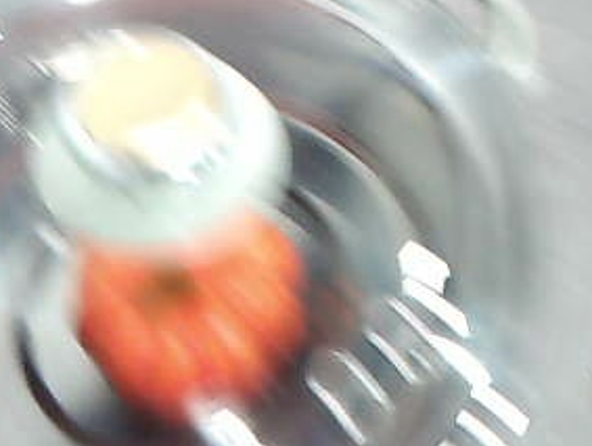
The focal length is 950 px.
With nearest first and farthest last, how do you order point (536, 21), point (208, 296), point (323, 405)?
1. point (208, 296)
2. point (323, 405)
3. point (536, 21)

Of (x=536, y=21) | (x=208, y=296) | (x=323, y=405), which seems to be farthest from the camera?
(x=536, y=21)

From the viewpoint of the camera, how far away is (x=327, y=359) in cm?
37.1

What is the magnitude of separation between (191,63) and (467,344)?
4.67 inches

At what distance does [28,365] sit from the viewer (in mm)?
383

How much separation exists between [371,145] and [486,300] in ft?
0.33

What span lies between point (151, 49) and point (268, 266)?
9.9 centimetres

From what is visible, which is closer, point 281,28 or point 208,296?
point 208,296

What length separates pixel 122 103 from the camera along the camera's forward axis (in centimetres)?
25.7

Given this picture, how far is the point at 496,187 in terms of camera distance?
32.7cm

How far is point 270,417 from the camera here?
358mm

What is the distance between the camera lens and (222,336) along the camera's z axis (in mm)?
329

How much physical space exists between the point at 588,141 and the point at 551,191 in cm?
3.7

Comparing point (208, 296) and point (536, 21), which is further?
point (536, 21)

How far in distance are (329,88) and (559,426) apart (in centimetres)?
18.0

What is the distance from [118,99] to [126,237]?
0.04 metres

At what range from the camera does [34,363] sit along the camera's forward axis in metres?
0.38

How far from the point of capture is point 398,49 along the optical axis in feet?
1.16

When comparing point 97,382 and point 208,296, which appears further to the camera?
point 97,382

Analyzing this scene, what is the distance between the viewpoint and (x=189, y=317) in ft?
1.06

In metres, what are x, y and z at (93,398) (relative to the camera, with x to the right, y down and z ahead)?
(-0.080, 0.069, 0.378)

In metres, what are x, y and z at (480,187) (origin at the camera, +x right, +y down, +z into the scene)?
(0.064, -0.012, 0.329)

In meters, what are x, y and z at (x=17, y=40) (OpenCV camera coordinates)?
(-0.100, -0.065, 0.338)
